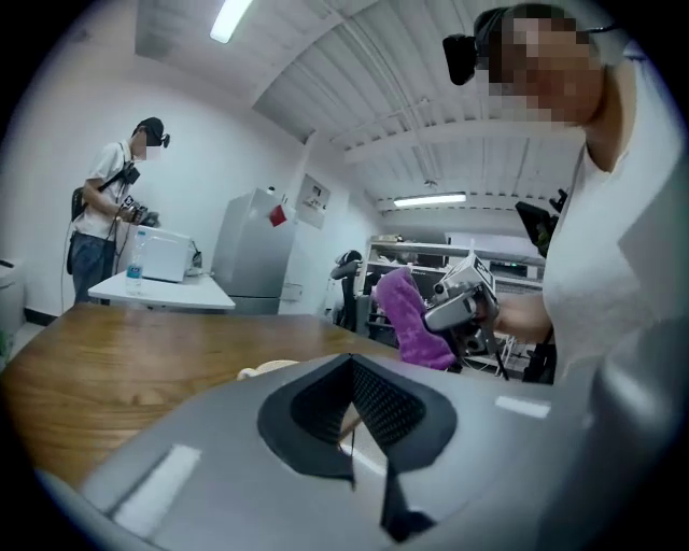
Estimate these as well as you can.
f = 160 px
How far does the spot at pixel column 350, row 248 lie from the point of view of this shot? 311.3 centimetres.
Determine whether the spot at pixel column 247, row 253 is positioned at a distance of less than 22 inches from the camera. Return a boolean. False
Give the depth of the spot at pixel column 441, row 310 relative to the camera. 17.4 centimetres.
